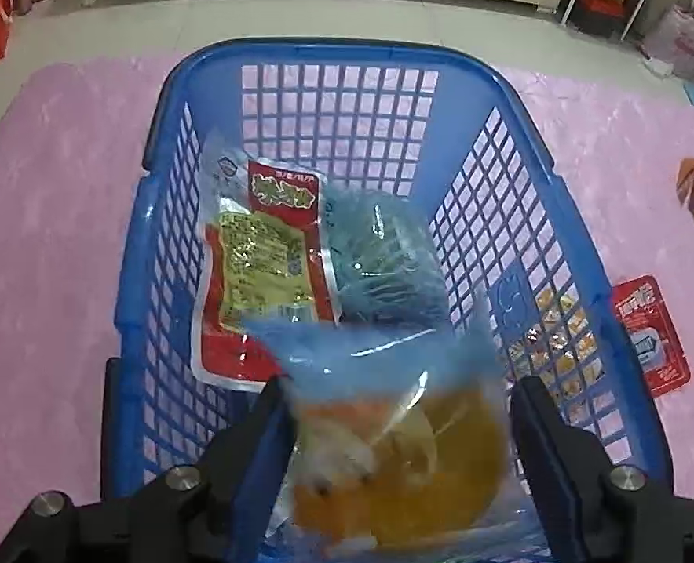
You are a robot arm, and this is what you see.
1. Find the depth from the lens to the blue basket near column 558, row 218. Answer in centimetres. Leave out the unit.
18.8
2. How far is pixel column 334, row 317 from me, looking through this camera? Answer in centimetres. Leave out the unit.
24.6
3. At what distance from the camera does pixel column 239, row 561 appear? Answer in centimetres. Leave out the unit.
6.6
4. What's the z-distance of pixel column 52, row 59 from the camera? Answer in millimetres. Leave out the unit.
1087
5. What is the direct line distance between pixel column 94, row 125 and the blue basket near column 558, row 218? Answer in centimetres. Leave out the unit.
37.0
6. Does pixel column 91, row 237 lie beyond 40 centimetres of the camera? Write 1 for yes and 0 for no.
0
